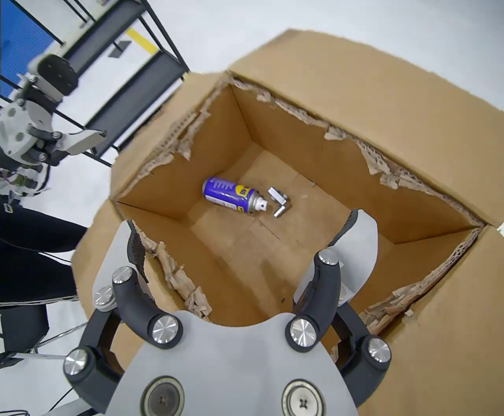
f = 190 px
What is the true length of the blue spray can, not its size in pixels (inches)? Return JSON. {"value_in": 4.6}
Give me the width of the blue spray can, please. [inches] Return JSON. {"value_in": 1.6}
